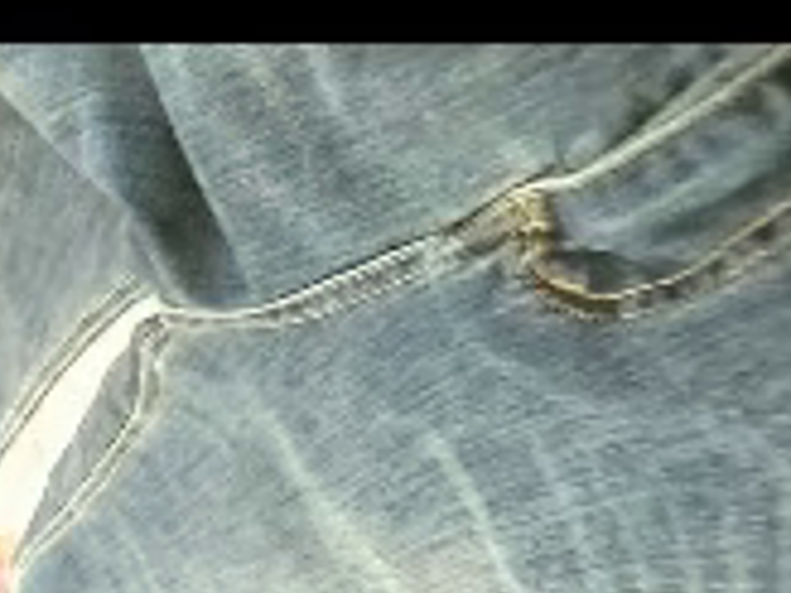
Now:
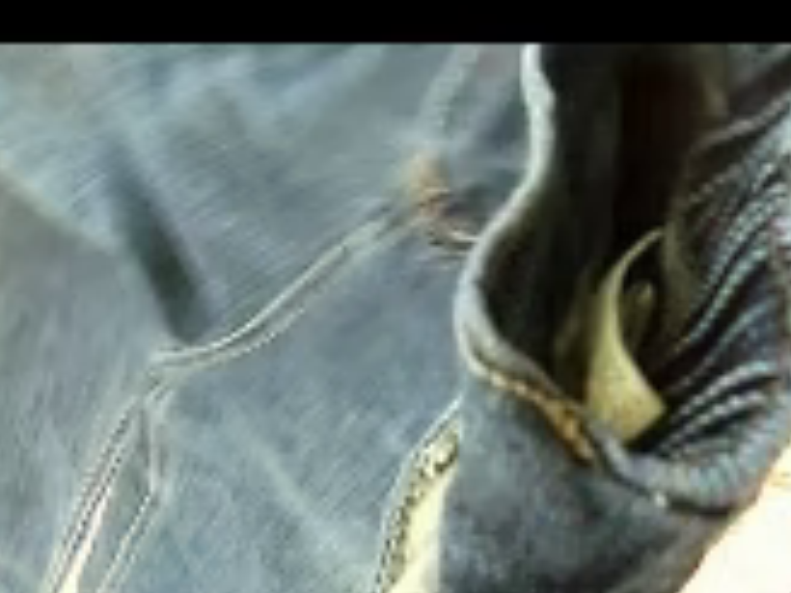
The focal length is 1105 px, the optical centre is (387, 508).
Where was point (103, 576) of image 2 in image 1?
[78, 484]
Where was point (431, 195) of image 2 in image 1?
[528, 229]
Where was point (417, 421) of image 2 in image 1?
[464, 446]
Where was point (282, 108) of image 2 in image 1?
[352, 83]
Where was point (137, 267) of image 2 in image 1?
[146, 198]
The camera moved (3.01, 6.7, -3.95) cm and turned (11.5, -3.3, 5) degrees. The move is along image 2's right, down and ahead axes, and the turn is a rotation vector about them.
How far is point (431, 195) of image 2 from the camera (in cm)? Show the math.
In image 1: (528, 229)
Lens distortion: small
Corrected for the turn = (528, 229) rotated by (-11.5, 3.3, -5) degrees = (573, 441)
Shift in y = 441 − 195 = 246 px
Pixels from centre = 441 − 508 = -67 px
Depth = (focal length × move down − pixels from centre × move ahead) / shift = (1105 × 6.7 − (-67) × (-3.95)) / 246 = (7403.5 − 264.65) / 246 = 7138.85 / 246 = 29.0 cm
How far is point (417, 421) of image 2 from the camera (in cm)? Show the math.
In image 1: (464, 446)
Lens distortion: small
Corrected for the turn = (464, 446) rotated by (-11.5, 3.3, -5) degrees = (533, 660)
Shift in y = 660 − 421 = 239 px
Pixels from centre = 660 − 508 = 152 px
Depth = (focal length × move down − pixels from centre × move ahead) / shift = (1105 × 6.7 − 152 × (-3.95)) / 239 = (7403.5 − (-600.4)) / 239 = 8003.9 / 239 = 33.5 cm
